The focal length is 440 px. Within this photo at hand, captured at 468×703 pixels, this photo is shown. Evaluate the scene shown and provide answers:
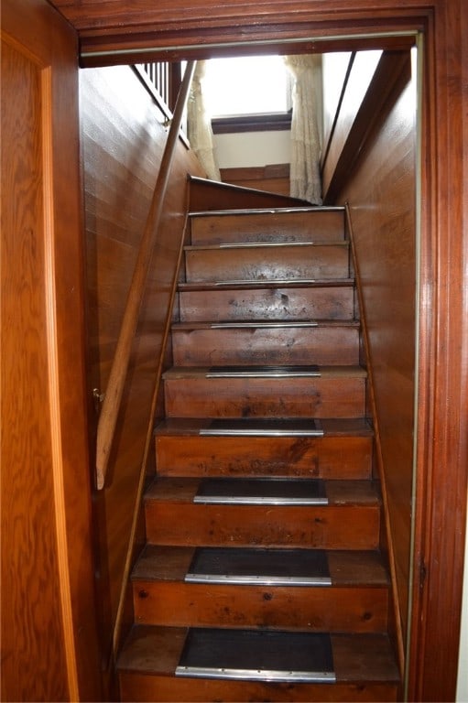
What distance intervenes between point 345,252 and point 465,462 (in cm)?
155

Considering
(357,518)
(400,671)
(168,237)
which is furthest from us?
(168,237)

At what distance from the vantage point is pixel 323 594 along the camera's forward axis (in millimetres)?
1413

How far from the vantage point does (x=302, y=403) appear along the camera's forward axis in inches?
75.0

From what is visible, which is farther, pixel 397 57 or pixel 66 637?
pixel 397 57

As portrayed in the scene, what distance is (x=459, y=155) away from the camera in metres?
0.92

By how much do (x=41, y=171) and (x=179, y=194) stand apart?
1762 mm

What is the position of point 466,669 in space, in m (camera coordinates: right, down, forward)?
(0.54, 0.73, 1.02)

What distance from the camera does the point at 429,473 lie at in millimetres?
1007

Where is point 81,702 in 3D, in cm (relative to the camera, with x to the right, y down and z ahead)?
(-36, 83, 105)

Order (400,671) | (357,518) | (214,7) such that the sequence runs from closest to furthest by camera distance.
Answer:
(214,7)
(400,671)
(357,518)

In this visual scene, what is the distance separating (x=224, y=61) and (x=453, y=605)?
4559 mm

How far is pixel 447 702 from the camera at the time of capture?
1.04 meters

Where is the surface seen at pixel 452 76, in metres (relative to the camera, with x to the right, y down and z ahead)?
(0.45, -0.57, 0.92)

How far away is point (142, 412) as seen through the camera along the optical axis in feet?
5.70

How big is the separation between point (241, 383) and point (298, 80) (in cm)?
304

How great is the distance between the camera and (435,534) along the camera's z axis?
1010 millimetres

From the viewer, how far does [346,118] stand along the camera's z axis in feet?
7.09

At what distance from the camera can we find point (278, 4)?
37.4 inches

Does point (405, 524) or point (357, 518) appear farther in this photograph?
point (357, 518)

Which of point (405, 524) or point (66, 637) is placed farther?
point (405, 524)

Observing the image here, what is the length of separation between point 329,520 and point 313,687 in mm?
483

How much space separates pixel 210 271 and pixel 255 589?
158 cm
